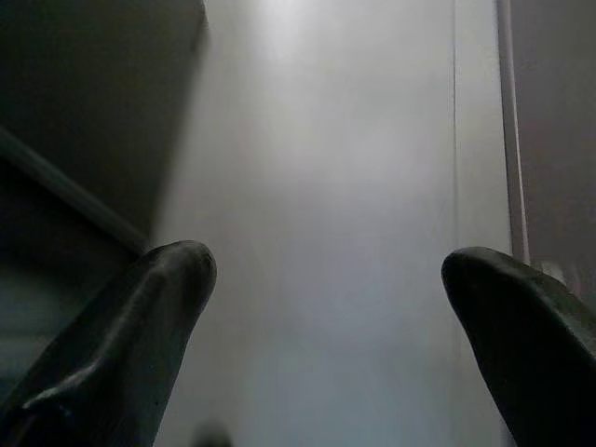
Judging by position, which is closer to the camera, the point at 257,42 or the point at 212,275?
the point at 212,275

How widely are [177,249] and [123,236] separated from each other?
1.634 ft

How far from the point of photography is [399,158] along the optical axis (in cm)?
81.3

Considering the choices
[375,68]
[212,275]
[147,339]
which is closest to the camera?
[147,339]

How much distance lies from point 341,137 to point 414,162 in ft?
0.548

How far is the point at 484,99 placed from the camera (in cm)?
85.6

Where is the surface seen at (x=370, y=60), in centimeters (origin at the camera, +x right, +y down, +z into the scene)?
(16.6, -37.4, 87.6)

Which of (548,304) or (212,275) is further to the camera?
(212,275)

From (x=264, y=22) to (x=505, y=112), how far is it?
0.599 metres

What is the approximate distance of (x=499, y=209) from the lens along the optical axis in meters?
0.776

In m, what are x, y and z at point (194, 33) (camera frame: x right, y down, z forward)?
(-0.209, -0.375, 0.750)

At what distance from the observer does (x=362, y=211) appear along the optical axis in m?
0.776

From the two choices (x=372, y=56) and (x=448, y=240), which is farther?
(x=372, y=56)

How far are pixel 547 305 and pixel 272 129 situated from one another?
786 millimetres

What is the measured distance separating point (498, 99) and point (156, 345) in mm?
965

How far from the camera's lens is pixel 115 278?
7.4 centimetres

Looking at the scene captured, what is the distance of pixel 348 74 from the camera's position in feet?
2.829

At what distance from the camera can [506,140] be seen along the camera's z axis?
0.843 metres

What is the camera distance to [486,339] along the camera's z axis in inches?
3.34

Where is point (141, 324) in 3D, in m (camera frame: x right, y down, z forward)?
(-0.027, 0.018, 0.065)

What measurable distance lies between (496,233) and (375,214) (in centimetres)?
24.6

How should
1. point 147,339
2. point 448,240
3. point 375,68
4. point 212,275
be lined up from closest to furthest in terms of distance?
point 147,339
point 212,275
point 448,240
point 375,68

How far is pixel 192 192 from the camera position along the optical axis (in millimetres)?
778
